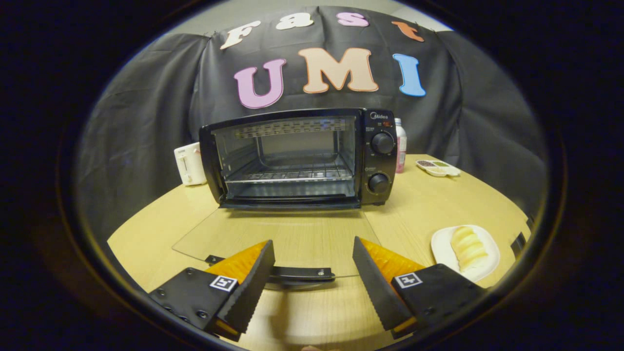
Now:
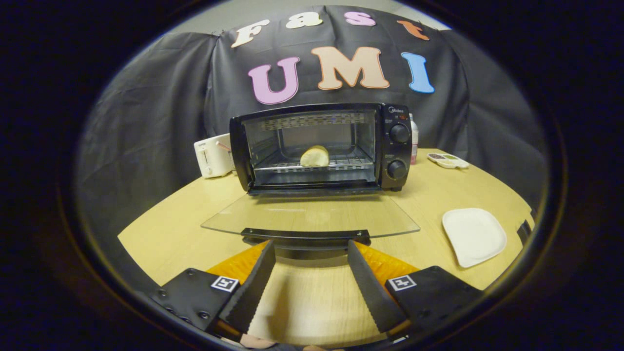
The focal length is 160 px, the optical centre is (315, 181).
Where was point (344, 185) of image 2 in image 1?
[321, 200]
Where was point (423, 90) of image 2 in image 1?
[414, 94]
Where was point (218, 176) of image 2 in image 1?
[197, 184]
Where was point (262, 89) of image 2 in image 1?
[247, 92]
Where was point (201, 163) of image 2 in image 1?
[181, 170]
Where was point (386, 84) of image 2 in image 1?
[375, 87]
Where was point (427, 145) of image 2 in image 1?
[417, 150]
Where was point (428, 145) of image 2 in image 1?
[418, 151]
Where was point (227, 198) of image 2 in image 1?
[207, 207]
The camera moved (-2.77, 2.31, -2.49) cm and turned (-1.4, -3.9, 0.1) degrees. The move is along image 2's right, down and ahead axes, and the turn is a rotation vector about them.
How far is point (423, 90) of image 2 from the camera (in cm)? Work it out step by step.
In image 1: (414, 94)
Lens distortion: too large to triangulate
Estimated depth ≈ 56.5 cm
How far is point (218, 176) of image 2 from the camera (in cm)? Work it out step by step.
In image 1: (197, 184)
Lens distortion: too large to triangulate
Estimated depth ≈ 51.5 cm
